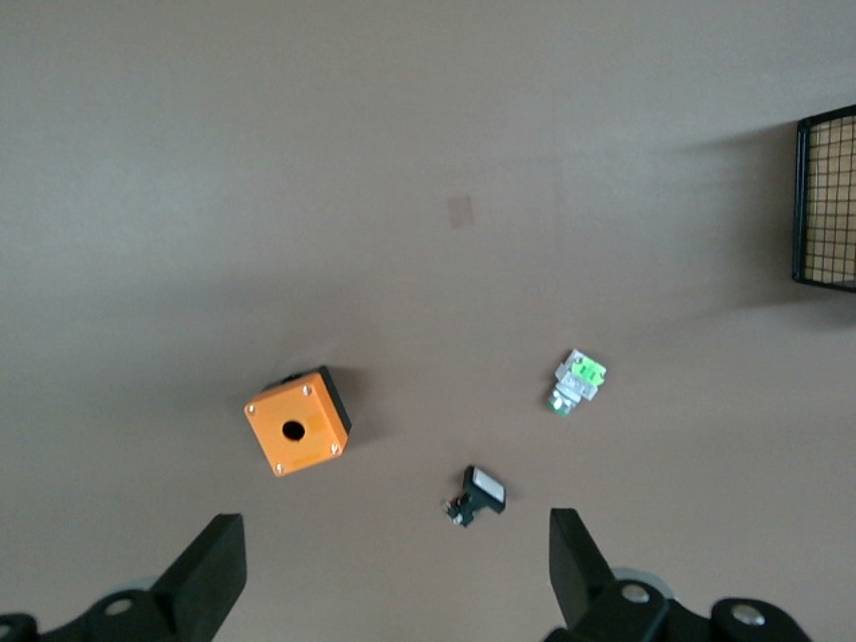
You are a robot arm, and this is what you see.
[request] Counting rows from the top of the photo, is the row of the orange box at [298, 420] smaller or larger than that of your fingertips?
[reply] Smaller.
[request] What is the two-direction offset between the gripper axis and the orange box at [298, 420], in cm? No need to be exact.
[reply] 12 cm to the left, 5 cm down.
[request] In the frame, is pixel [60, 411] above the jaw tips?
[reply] Yes.
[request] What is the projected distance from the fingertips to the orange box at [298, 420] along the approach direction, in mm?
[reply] Roughly 322 mm.
